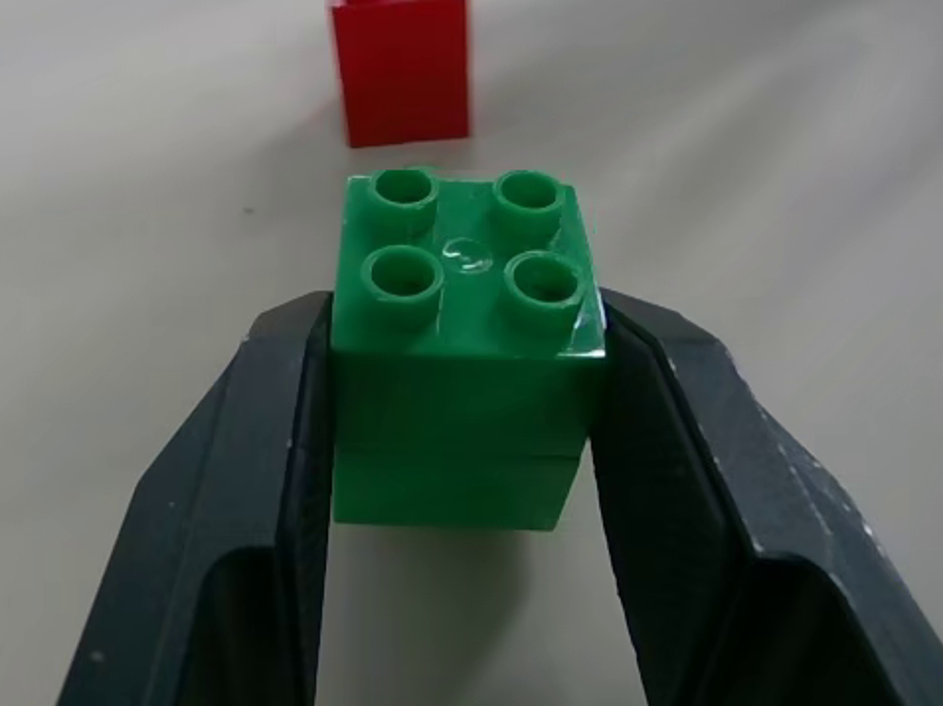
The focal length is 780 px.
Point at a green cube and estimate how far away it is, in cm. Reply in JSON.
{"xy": [467, 305], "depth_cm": 9.0}
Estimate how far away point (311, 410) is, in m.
0.075
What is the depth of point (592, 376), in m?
0.086
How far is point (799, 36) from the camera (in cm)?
22.0
